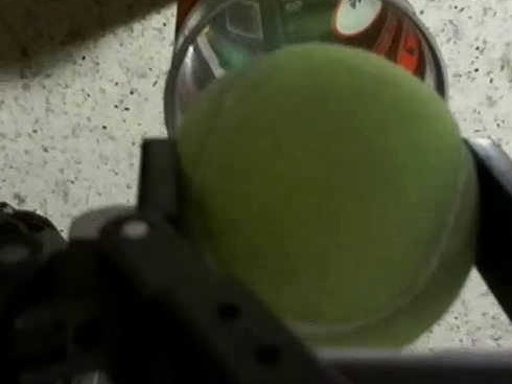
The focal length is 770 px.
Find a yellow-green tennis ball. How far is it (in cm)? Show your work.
Position in the image: (327, 164)
Opposite edges: (212, 84), (458, 289)
Apparent size = sqrt((458 - 212)^2 + (289 - 84)^2) = 320 px
Real size: about 6.2 cm
Depth = focal length * real size / apparent size = 770 * 6.2 / 320 = 14.9 cm
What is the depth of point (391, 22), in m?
0.19
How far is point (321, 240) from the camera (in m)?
0.15
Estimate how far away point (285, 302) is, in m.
0.14
